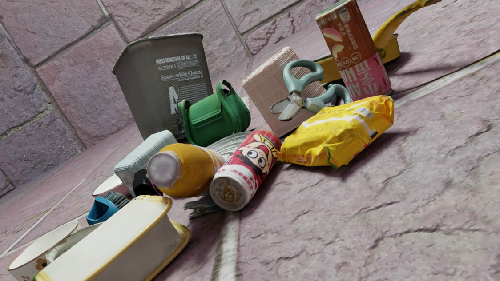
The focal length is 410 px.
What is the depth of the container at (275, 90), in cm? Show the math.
Endpoints: (263, 63), (306, 120)
Physical size ≈ 11.6 cm
Size in the image = √((306 − 263)² + (120 − 63)²) = 71 px
Distance = focal length × physical size / size in the image = 410 × 11.6 / 71 = 67.0 cm
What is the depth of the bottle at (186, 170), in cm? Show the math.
Endpoints: (148, 162), (225, 162)
Physical size ≈ 9.8 cm
Size in the image = 225 − 148 = 77 px
Distance = focal length × physical size / size in the image = 410 × 9.8 / 77 = 52.2 cm
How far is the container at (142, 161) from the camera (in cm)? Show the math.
Endpoints: (167, 129), (124, 184)
Physical size ≈ 13.5 cm
Size in the image = √((167 − 124)² + (184 − 129)²) = 70 px
Distance = focal length × physical size / size in the image = 410 × 13.5 / 70 = 79.1 cm
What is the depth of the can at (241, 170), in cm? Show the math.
Endpoints: (274, 134), (218, 206)
Physical size ≈ 11.9 cm
Size in the image = √((274 − 218)² + (206 − 134)²) = 91 px
Distance = focal length × physical size / size in the image = 410 × 11.9 / 91 = 53.6 cm
